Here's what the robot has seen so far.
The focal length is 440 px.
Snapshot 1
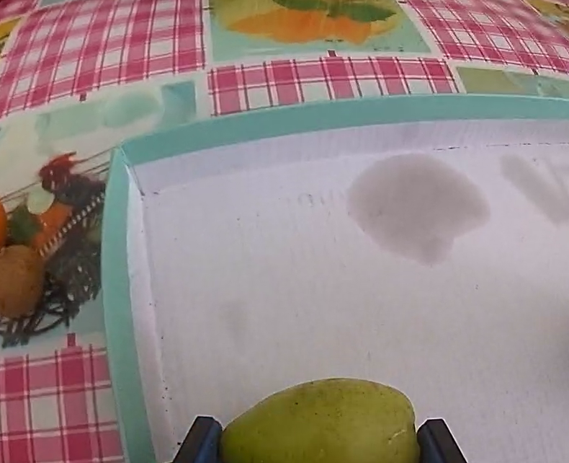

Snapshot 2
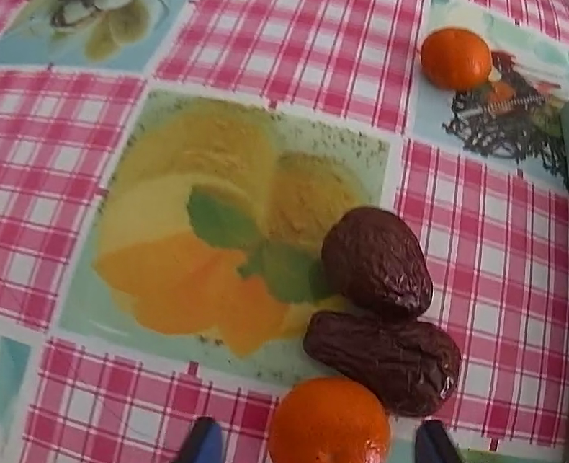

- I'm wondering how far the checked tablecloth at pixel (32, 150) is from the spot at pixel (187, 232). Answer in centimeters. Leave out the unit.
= 9.2
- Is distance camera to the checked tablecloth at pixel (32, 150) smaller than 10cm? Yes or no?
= no
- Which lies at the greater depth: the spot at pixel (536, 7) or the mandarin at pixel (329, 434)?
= spot at pixel (536, 7)
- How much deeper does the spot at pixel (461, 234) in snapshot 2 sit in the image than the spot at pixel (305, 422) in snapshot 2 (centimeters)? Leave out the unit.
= 6.2
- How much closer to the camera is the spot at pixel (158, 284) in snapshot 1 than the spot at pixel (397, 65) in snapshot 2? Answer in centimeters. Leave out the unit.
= 6.3
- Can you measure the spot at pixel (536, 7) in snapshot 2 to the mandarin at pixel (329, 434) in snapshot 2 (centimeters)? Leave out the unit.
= 30.4
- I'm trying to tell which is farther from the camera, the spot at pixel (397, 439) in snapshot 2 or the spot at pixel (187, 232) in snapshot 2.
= spot at pixel (187, 232) in snapshot 2
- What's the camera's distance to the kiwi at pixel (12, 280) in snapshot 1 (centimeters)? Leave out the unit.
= 13.3
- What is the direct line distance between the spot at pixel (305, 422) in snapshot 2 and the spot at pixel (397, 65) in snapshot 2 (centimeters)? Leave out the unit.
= 18.1
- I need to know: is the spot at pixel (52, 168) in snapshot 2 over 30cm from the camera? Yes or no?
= no
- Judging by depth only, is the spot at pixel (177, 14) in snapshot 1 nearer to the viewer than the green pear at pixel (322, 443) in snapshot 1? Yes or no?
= no
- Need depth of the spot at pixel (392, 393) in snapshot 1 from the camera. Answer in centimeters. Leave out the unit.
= 10.6
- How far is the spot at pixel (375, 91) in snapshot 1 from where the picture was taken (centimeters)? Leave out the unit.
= 20.3
